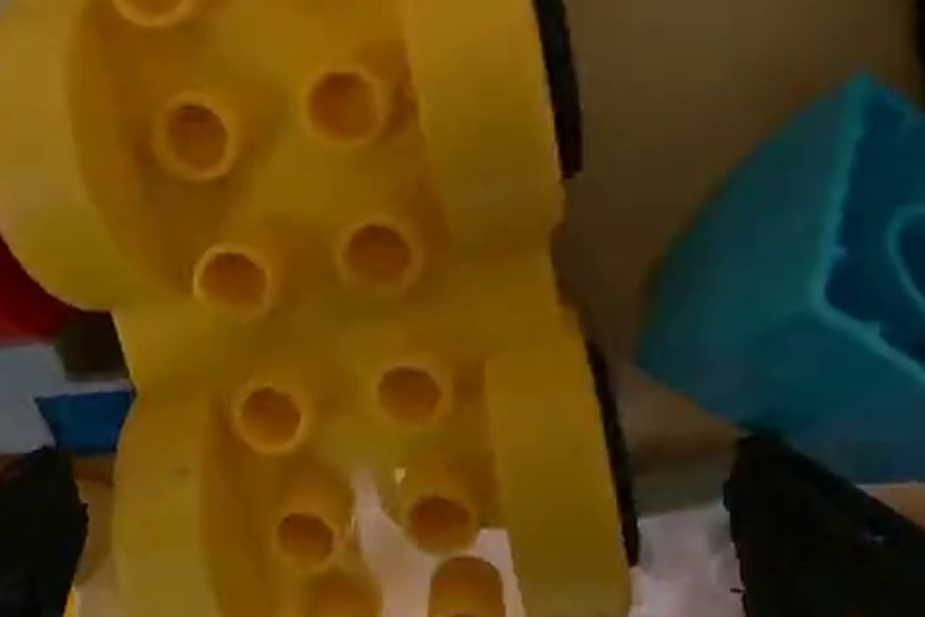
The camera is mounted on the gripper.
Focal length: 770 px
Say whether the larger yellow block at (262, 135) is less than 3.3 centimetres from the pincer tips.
no

